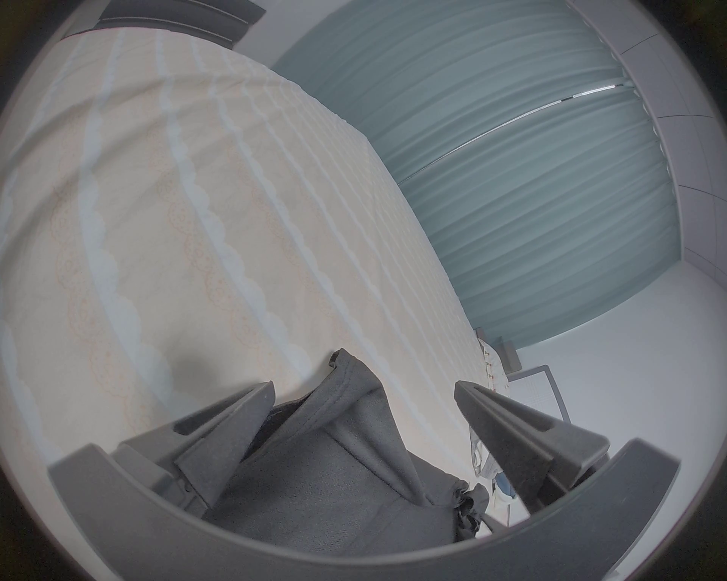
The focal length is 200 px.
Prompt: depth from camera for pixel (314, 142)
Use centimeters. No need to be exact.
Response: I'd estimate 31 centimeters.

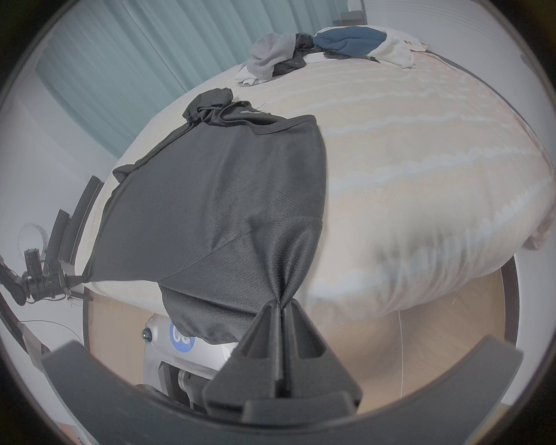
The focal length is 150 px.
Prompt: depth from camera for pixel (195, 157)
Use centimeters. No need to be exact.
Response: I'd estimate 21 centimeters.

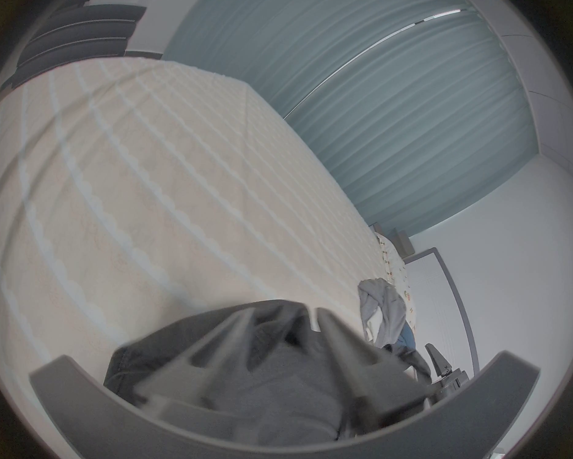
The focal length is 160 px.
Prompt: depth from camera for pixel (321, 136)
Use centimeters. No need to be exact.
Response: I'd estimate 116 centimeters.

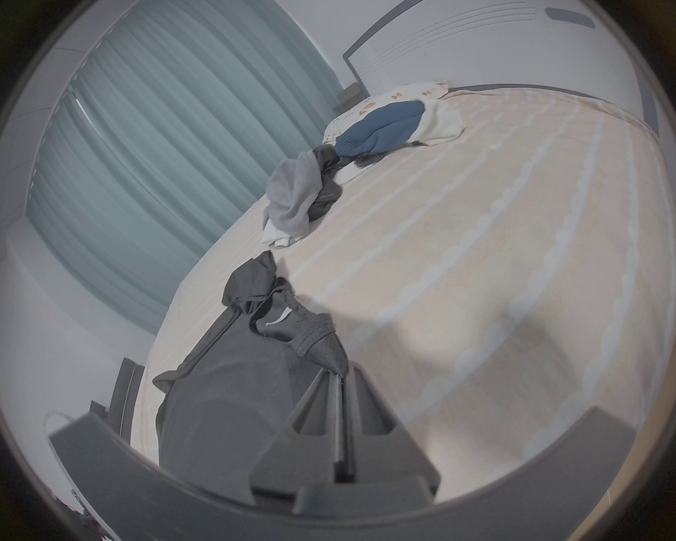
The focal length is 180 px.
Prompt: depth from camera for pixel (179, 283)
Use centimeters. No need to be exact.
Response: I'd estimate 146 centimeters.

